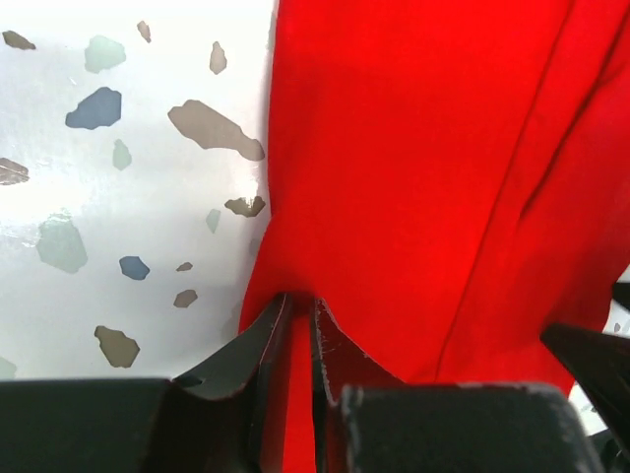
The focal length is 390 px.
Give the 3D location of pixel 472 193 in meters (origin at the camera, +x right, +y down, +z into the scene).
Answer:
(0.066, -0.020, 0.169)

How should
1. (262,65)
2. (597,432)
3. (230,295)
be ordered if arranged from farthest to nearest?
(597,432) > (230,295) > (262,65)

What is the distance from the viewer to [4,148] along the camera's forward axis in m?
0.10

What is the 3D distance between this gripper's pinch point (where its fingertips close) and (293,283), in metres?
0.008

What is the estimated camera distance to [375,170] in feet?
0.47

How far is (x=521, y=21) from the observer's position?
145mm

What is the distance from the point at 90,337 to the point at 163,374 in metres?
0.03

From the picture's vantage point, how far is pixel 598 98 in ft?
0.56

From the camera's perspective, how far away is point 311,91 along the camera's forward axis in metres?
0.12

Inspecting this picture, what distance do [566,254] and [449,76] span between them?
12.5 centimetres

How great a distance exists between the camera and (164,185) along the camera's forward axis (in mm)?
119

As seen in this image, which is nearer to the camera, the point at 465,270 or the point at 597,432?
the point at 465,270

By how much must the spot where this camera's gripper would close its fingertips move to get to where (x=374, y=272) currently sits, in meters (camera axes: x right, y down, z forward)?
(0.031, -0.011, 0.014)

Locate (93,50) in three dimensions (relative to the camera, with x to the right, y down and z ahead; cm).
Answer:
(-6.0, -5.0, 10.0)

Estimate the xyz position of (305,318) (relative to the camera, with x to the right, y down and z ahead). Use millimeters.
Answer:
(-5, 24, 116)

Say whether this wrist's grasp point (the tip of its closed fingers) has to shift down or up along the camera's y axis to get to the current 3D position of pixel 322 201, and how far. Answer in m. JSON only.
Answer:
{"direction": "up", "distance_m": 0.038}

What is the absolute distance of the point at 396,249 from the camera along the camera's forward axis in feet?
0.53

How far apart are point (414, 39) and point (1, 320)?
0.16 m

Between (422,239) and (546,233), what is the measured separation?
75mm

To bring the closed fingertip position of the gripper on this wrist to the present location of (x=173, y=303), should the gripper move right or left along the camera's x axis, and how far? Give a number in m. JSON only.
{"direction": "left", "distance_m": 0.044}

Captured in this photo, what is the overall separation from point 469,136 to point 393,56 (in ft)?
0.16

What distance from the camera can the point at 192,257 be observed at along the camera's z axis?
13.1 centimetres

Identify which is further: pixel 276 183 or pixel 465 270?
pixel 465 270

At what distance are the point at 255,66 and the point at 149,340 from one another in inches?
3.93

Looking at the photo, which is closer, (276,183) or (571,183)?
(276,183)

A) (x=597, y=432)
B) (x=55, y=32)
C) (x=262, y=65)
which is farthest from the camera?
(x=597, y=432)

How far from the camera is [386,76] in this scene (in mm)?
133
